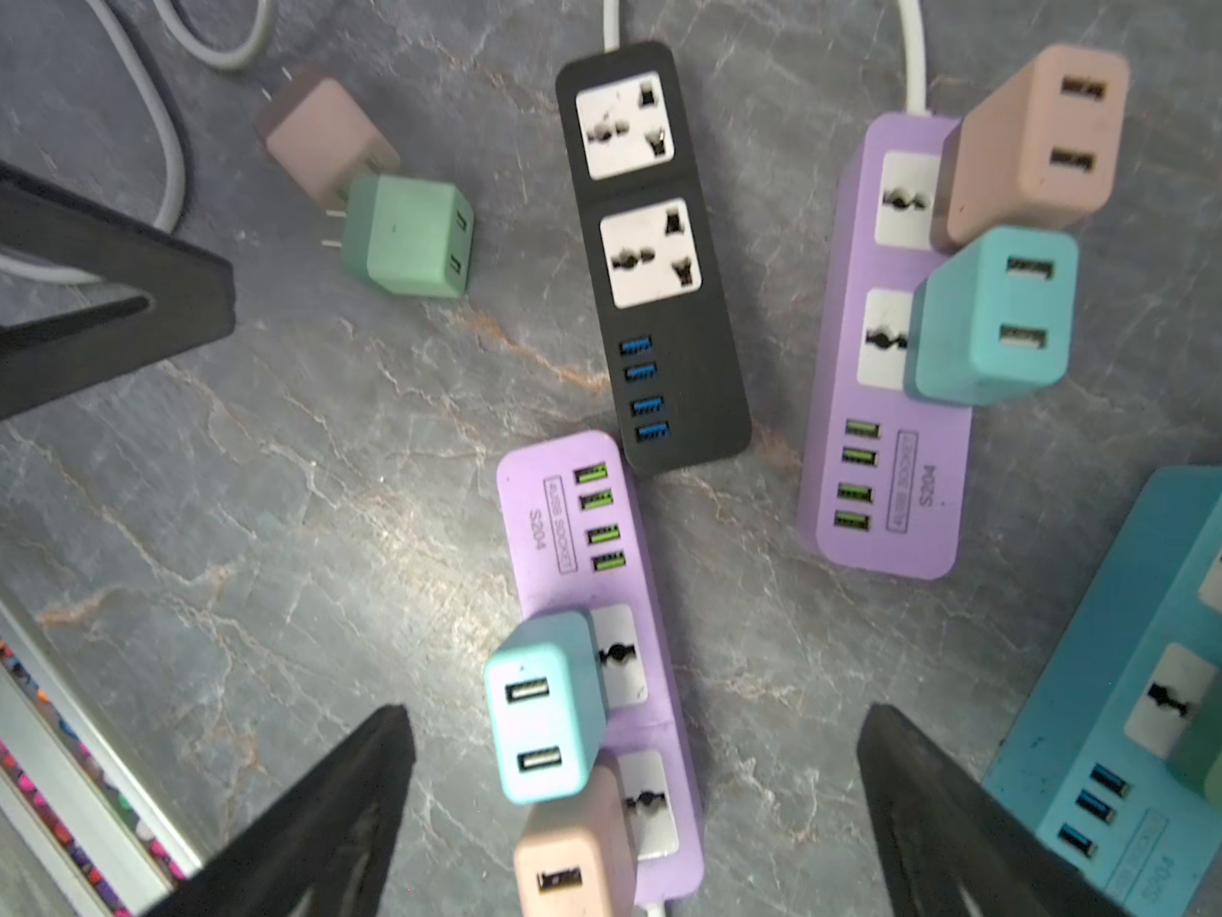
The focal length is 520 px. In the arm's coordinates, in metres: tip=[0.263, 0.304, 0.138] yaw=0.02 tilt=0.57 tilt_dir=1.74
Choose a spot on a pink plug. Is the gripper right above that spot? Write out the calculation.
Pink plug: pixel (574, 853)
Where the gripper would land: (652, 616)
Error right in the image: about -0.021 m
Error up in the image: about -0.053 m
Image right, in the arm's axes = (cos(yaw), sin(yaw)) = (cos(0.02), sin(0.02)) = (1.000, 0.020)
Image up, in the arm's axes = (-sin(yaw), cos(yaw)) = (-0.020, 1.000)
Move = error right * image right + error up * image up = -0.021 * (1.000, 0.020) + (-0.053) * (-0.020, 1.000) = (-0.020, -0.053) m
Target = tip + move = (0.263, 0.304) + (-0.020, -0.053) = (0.243, 0.251) m
Length of the move = sqrt((-0.020)^2 + (-0.053)^2) = 0.057 m
Lined up (within 0.02 m)? 0.057 >= 0.02, so no
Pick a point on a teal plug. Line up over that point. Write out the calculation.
Teal plug: pixel (544, 708)
Where the gripper would land: (652, 616)
Error right in the image: about -0.029 m
Error up in the image: about -0.015 m
Image right, in the arm's axes = (cos(yaw), sin(yaw)) = (cos(0.02), sin(0.02)) = (1.000, 0.020)
Image up, in the arm's axes = (-sin(yaw), cos(yaw)) = (-0.020, 1.000)
Move = error right * image right + error up * image up = -0.029 * (1.000, 0.020) + (-0.015) * (-0.020, 1.000) = (-0.029, -0.016) m
Target = tip + move = (0.263, 0.304) + (-0.029, -0.016) = (0.234, 0.288) m
Length of the move = sqrt((-0.029)^2 + (-0.016)^2) = 0.033 m
Lined up before moving (within 0.02 m)? 0.033 >= 0.02, so no
